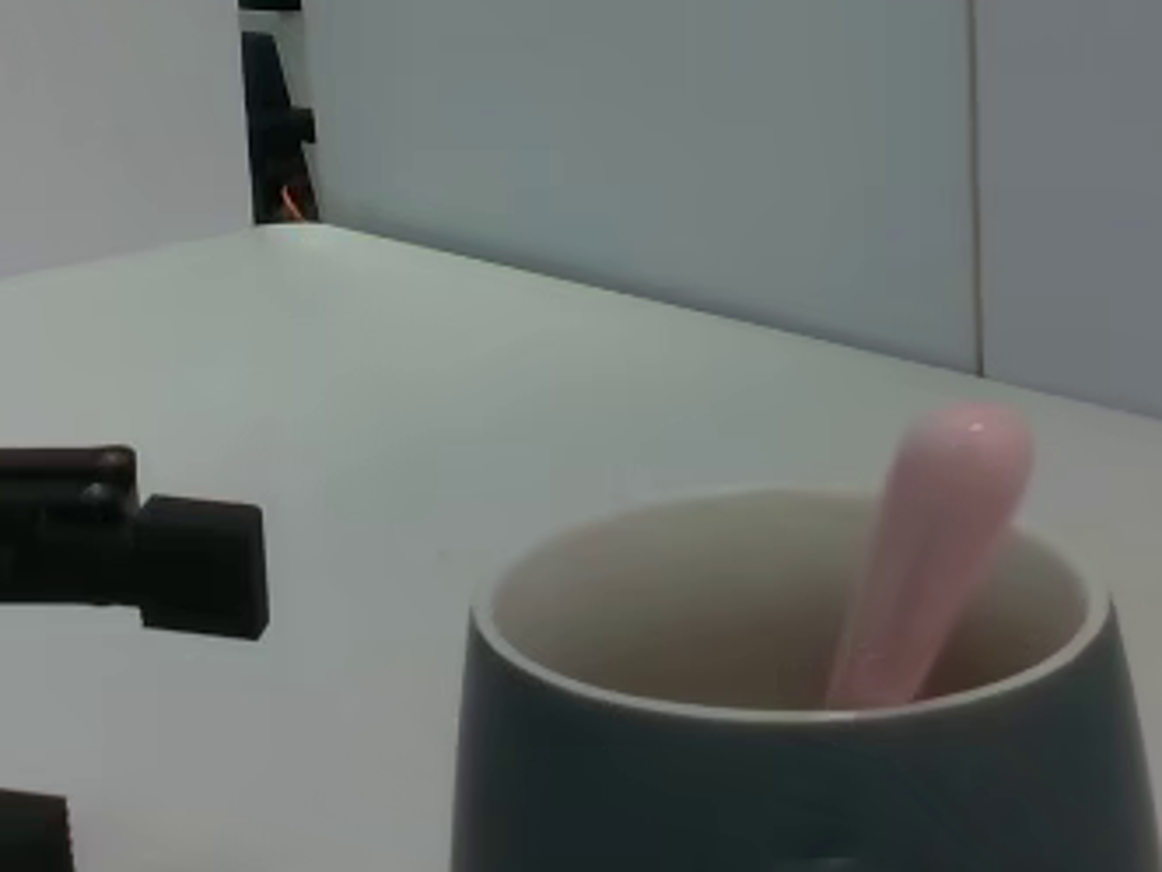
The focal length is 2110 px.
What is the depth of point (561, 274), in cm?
81.6
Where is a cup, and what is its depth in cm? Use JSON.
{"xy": [810, 835], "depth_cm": 23.2}
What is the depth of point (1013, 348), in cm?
63.6
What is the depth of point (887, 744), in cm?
23.0
